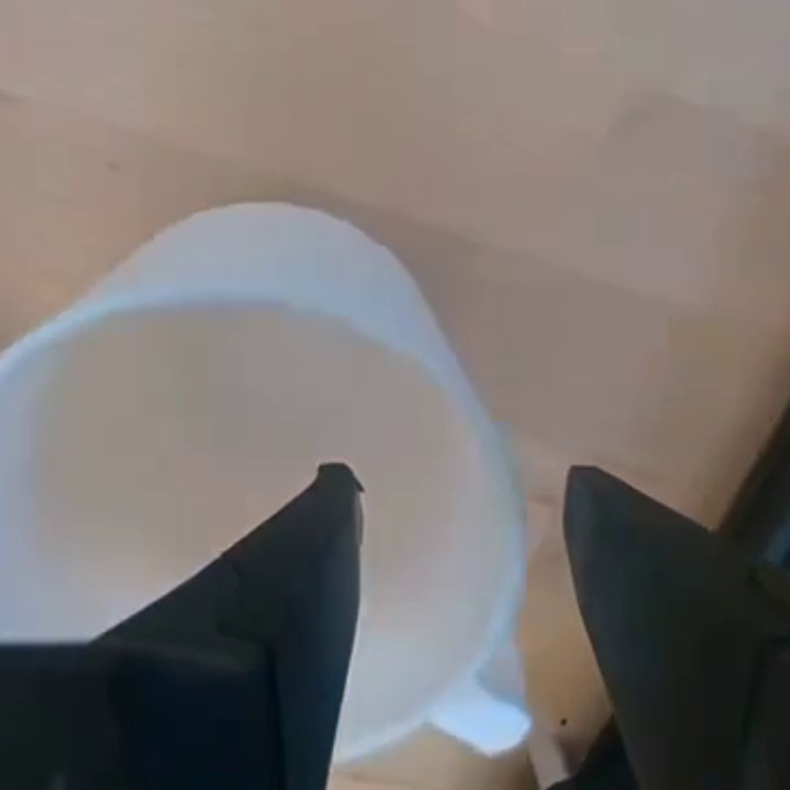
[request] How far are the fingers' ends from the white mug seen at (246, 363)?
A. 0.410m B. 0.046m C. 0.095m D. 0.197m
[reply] C. 0.095m
